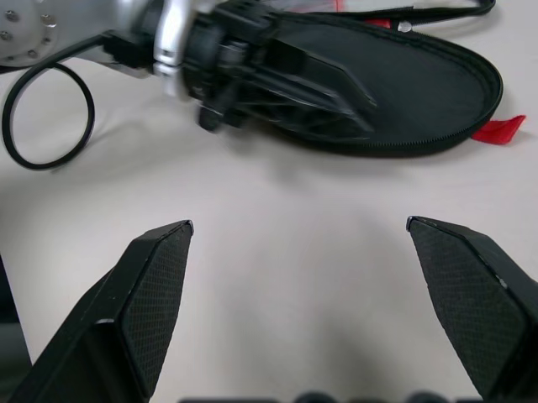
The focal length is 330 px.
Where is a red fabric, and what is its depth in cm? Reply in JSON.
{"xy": [499, 132], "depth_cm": 21.9}
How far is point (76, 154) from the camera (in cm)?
25.8
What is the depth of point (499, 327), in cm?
6.4
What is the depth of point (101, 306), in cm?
6.1
